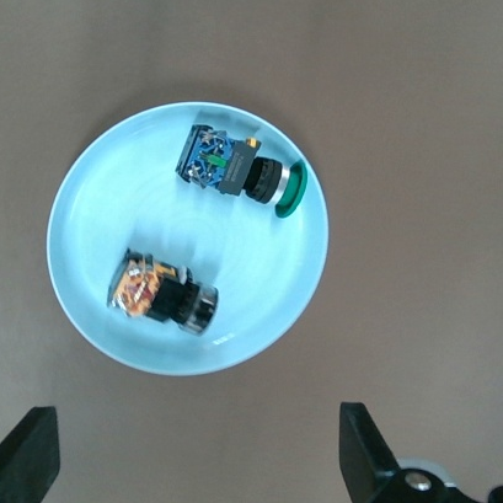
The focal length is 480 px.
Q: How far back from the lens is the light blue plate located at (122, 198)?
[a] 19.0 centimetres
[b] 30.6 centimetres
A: [b]
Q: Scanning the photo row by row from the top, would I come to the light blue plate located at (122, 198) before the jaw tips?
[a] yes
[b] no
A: [a]
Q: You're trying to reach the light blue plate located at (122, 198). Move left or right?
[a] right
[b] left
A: [b]
